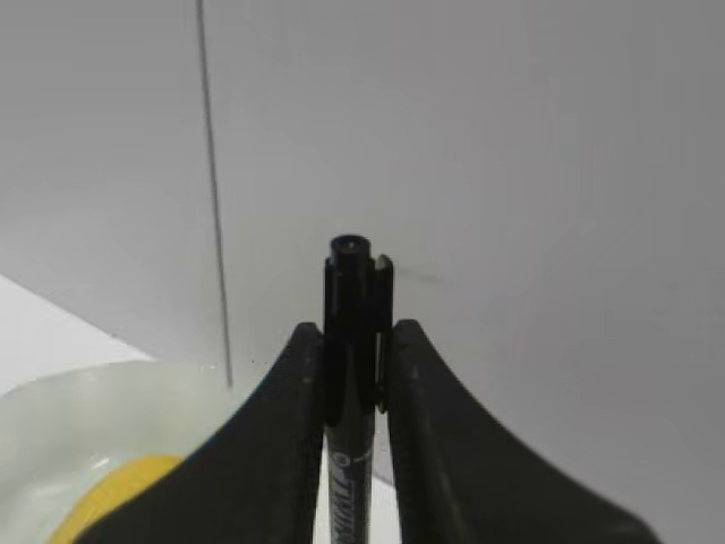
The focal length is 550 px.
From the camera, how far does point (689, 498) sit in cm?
25.7

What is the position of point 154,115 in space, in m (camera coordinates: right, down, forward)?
(-0.132, -0.086, 0.353)

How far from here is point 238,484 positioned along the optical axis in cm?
6.5

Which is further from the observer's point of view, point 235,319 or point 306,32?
point 235,319

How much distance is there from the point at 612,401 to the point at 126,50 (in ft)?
1.100

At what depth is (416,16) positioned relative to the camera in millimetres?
240

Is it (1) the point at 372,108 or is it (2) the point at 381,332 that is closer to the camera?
(2) the point at 381,332

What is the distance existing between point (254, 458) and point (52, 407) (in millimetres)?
355

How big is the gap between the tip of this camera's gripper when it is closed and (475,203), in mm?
152

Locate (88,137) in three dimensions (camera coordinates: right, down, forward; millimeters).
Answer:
(-197, -81, 401)

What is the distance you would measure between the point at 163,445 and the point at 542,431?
242mm

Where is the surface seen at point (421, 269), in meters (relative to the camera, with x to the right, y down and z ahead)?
(0.030, 0.009, 0.286)

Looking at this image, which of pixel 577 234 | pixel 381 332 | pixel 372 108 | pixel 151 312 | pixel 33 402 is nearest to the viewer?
pixel 381 332

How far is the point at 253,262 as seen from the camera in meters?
0.354

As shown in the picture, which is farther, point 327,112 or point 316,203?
point 316,203

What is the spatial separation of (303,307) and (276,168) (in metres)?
0.089

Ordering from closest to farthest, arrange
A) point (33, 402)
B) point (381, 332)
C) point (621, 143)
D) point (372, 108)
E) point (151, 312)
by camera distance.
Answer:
point (381, 332) < point (621, 143) < point (372, 108) < point (33, 402) < point (151, 312)

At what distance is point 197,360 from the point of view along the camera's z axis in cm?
43.1

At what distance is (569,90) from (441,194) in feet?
0.238

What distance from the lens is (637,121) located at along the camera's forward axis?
20.9cm

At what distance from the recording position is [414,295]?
0.296 meters

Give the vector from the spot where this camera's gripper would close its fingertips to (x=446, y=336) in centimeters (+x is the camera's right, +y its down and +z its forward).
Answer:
(4.5, 1.9, 17.3)

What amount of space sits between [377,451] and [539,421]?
122 millimetres

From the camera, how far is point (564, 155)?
0.227 m

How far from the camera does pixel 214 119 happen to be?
0.326 m

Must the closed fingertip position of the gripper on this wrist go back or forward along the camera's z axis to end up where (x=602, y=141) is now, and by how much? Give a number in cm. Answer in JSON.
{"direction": "forward", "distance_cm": 9.7}

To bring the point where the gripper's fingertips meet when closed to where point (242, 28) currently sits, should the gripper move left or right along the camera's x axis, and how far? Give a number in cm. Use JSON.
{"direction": "left", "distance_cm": 6.2}
